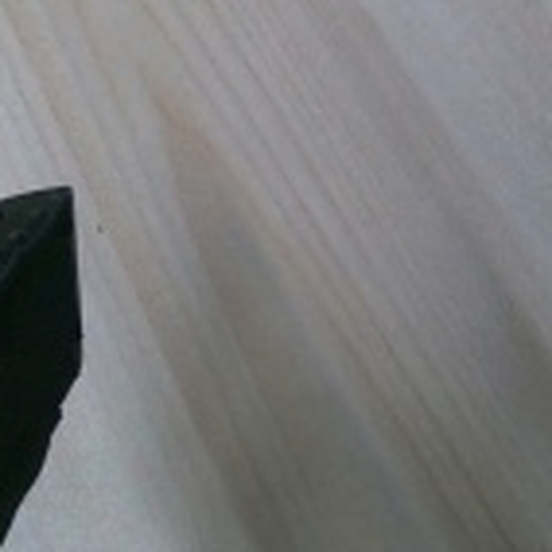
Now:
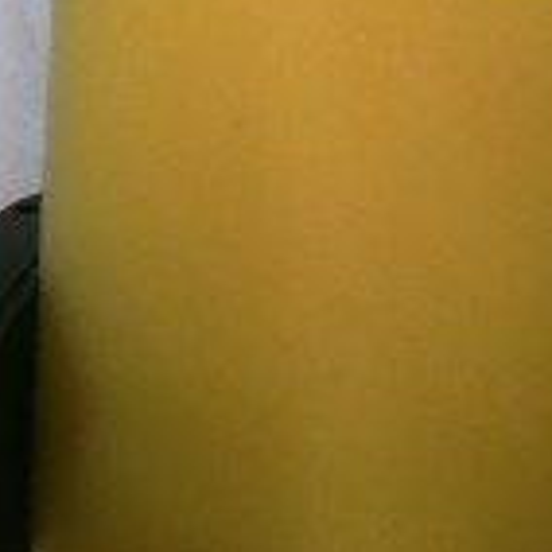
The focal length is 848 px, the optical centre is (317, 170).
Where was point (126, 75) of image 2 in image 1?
out of view
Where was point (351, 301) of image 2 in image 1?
out of view
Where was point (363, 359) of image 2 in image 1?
out of view
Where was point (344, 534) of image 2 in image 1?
out of view
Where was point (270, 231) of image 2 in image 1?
out of view
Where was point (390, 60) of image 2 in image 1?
out of view
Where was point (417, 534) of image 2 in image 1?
out of view
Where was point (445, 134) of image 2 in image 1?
out of view
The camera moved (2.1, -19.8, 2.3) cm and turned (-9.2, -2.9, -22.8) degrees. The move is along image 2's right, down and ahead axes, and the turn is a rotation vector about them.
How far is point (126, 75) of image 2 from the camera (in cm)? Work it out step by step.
Match in image 1: out of view, so can't triangulate
Depth ≈ 6.7 cm
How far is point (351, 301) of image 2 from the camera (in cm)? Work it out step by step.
Match in image 1: out of view, so can't triangulate
Depth ≈ 6.3 cm
